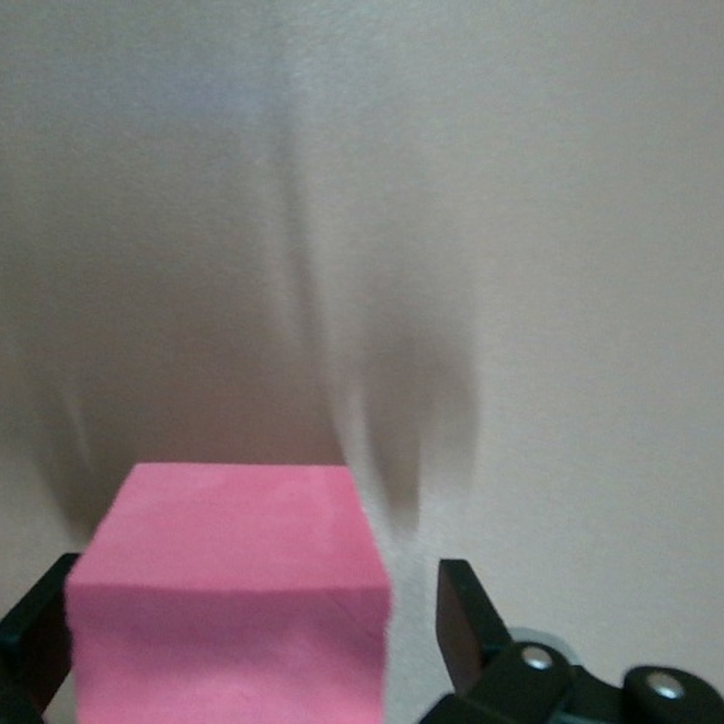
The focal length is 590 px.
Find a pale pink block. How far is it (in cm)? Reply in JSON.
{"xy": [230, 584], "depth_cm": 10.8}
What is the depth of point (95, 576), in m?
0.108
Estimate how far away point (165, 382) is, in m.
0.157
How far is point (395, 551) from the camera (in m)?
0.171
